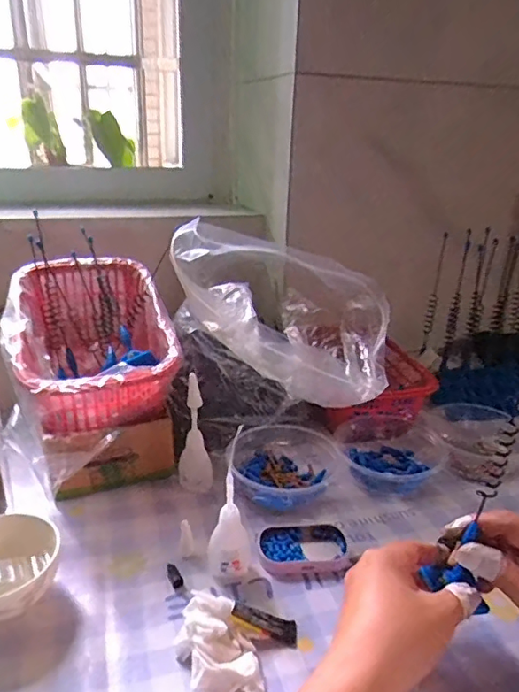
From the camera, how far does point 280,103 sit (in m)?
0.70

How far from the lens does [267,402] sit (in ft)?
1.84

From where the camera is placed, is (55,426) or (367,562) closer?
(367,562)

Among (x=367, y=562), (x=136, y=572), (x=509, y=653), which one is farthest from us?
(x=136, y=572)

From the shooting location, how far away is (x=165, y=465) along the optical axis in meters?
0.55

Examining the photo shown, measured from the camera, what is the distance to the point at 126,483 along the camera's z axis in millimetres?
542

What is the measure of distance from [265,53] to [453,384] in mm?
550

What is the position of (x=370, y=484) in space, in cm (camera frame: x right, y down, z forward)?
(11.5, 14.3, 54.2)

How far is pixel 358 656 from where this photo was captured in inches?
11.44

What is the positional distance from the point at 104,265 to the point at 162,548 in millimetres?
342

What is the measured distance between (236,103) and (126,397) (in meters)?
0.56

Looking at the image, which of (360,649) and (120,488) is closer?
(360,649)

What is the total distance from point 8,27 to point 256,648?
3.567ft

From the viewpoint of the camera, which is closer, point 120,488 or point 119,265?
point 120,488

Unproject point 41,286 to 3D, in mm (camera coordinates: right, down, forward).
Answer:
(-253, -69, 607)

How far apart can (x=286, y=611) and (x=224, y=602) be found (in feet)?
0.18

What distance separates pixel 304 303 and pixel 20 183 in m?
0.58

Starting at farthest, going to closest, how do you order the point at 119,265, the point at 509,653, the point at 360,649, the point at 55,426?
the point at 119,265 > the point at 55,426 > the point at 509,653 > the point at 360,649

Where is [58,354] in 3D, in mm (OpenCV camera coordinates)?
(-225, 9, 588)

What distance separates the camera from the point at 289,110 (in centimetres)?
67.3

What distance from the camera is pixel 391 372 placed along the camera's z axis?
27.73 inches

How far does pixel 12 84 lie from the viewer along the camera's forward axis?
1001mm

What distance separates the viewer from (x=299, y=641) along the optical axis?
39.0 cm
